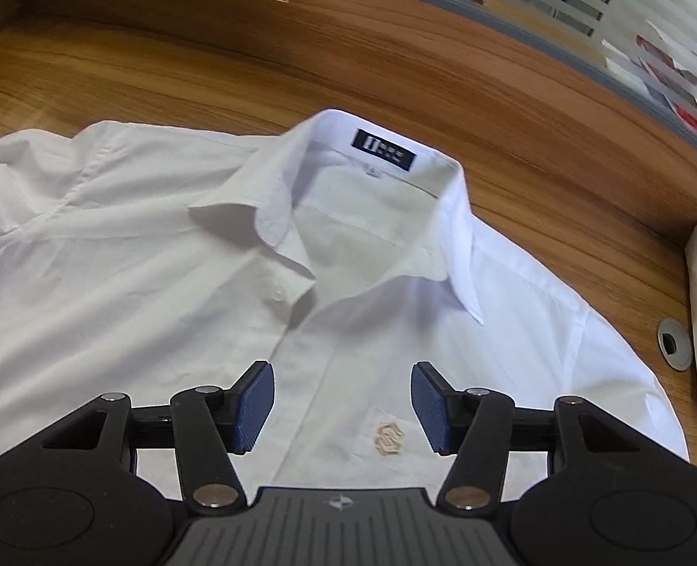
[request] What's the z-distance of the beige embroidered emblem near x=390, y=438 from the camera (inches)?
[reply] That's 11.0 in.
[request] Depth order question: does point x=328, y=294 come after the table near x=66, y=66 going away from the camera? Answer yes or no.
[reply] No
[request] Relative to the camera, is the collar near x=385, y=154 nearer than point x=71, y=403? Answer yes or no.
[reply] No
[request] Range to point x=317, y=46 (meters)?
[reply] I'd say 0.412 m.
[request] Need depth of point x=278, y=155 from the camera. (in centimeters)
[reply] Its depth is about 33.9 cm.
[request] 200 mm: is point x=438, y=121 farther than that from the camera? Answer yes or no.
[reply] Yes
